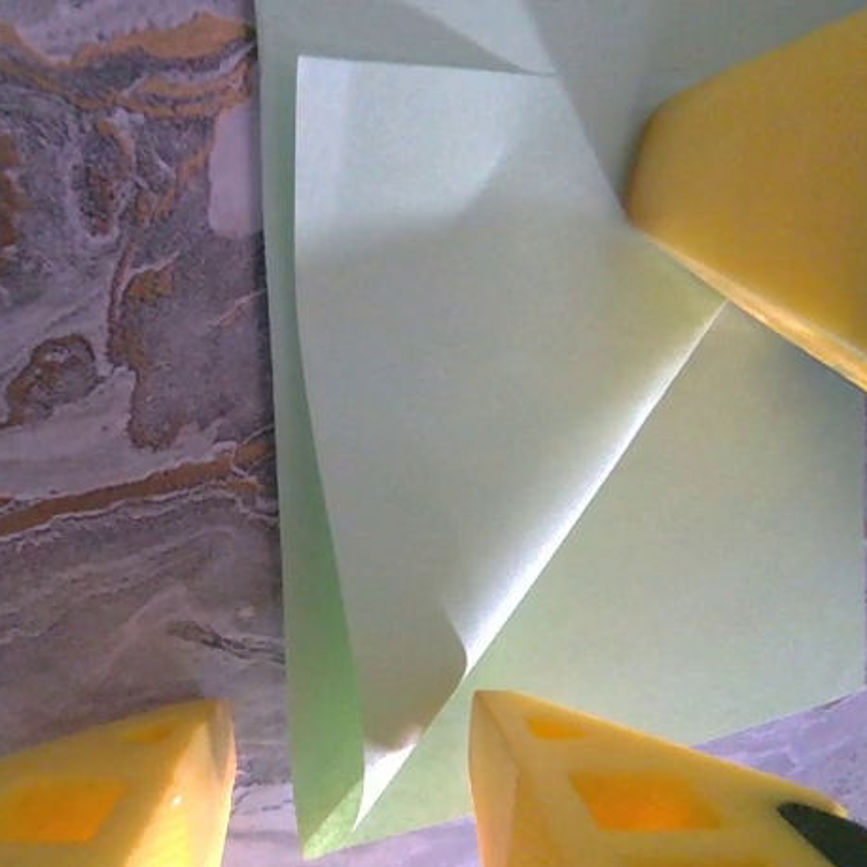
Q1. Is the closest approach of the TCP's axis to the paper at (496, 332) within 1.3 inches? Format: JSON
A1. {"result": false}

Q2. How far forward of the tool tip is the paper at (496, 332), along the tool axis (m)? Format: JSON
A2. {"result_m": 0.020}

